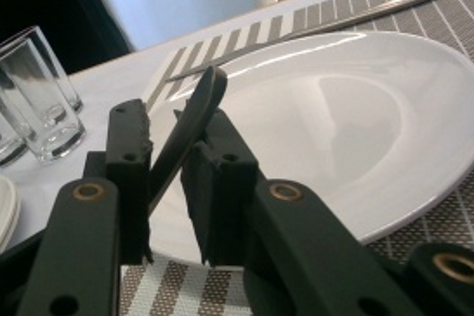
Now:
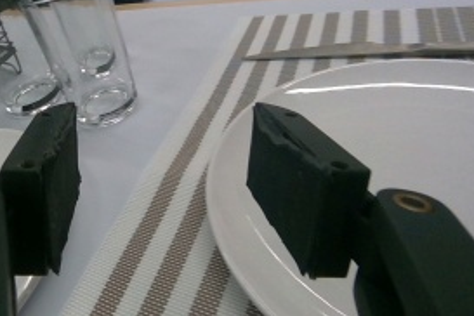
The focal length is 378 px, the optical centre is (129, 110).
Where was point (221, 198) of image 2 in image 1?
hidden
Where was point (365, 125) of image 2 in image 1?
[239, 104]
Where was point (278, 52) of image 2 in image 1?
[192, 69]
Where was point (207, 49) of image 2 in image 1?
[142, 82]
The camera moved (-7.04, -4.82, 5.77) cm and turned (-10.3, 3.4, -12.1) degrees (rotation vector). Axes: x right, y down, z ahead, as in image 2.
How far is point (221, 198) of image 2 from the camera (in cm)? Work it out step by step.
Same point in image 1: hidden, so can't triangulate
Estimated depth ≈ 19.4 cm
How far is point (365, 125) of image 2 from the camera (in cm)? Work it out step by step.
Same point in image 1: (239, 104)
Lens distortion: small
With the camera's turn undone = (239, 104) rotated by (10.3, -3.4, 12.1) degrees = (222, 57)
Shift in x = 222 - 365 = -143 px
Pixels from centre = 222 - 129 = 93 px
Depth = (focal length · move right - pixels from centre · move ahead) / shift = (378 · (-7.04) - 93 · 5.77) / (-143) = (-2661.12 - 536.61) / (-143) = -3197.73 / (-143) = 22.4 cm
